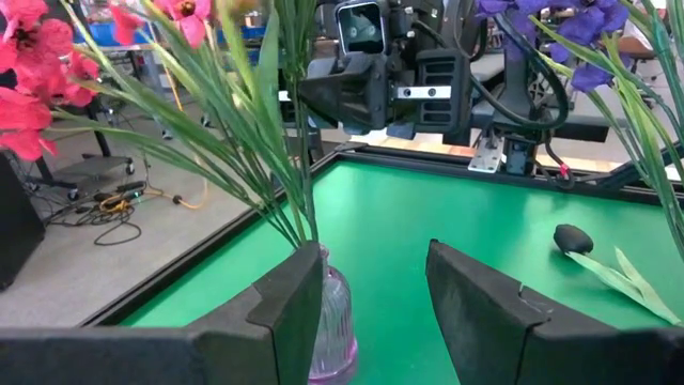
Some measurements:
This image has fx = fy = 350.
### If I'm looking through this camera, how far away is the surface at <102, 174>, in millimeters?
Around 2778 millimeters.

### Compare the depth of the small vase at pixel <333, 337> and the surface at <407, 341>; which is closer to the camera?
That would be the small vase at pixel <333, 337>.

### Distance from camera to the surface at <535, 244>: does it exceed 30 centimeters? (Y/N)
Y.

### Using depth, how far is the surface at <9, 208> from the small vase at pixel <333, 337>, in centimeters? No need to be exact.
I'd say 248 centimeters.

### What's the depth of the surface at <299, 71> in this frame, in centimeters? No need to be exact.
Maybe 23 centimeters.

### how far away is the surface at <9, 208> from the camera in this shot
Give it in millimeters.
1911 millimeters or so.

